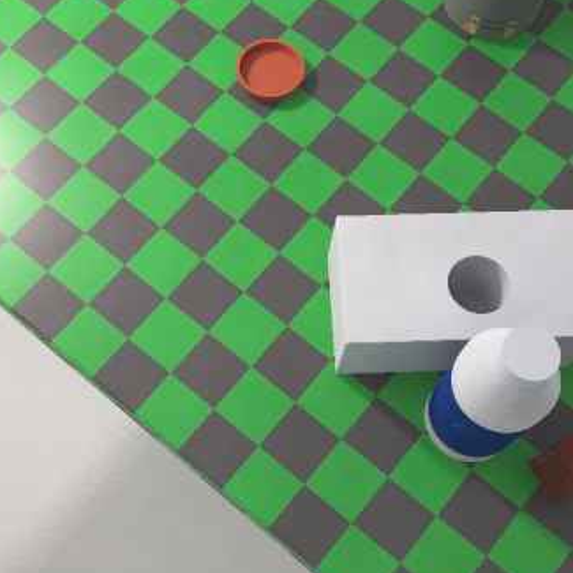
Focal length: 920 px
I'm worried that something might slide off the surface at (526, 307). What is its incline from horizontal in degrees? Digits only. 0
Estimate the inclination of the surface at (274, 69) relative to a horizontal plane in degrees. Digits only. 0
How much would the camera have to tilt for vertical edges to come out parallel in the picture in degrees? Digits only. 68
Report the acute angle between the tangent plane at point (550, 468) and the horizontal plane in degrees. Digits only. 90
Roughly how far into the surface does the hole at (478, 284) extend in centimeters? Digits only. 5.6
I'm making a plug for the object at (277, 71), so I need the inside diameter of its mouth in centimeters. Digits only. 4.6
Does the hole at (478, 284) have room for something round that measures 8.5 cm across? nope
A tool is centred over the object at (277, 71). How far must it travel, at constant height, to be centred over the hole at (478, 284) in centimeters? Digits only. 23.4
